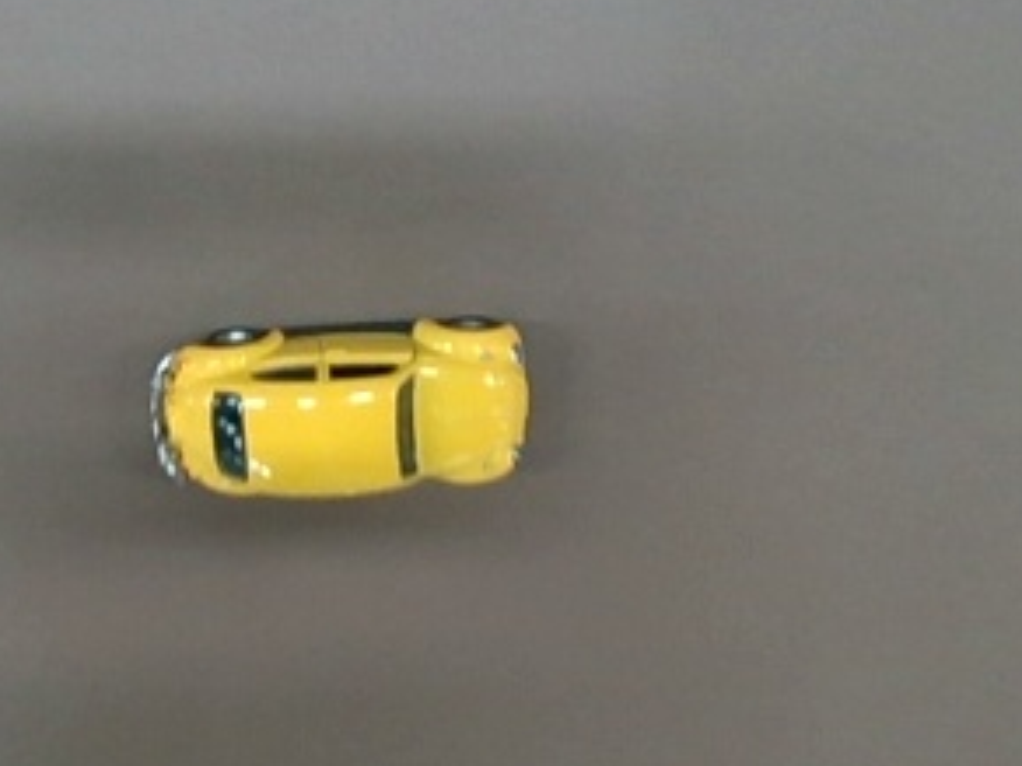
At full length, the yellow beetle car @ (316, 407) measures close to 109 mm.
